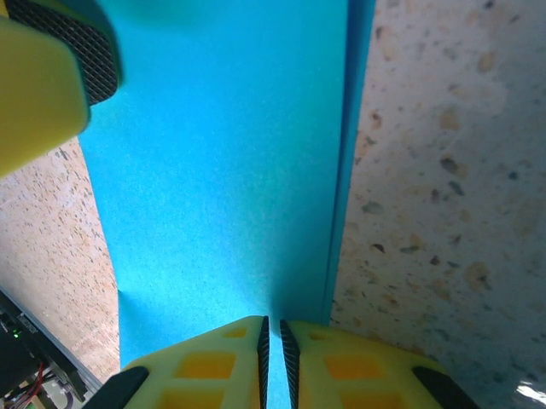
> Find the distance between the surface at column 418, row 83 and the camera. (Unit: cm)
Approximately 4.6 centimeters.
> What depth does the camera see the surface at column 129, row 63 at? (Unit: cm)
About 8.0 centimeters from the camera.
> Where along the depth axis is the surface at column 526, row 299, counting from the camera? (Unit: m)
0.051 meters from the camera.
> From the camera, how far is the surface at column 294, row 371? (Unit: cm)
7.3 centimeters.
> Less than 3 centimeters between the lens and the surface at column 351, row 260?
no
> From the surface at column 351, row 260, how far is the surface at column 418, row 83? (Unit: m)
0.035 meters
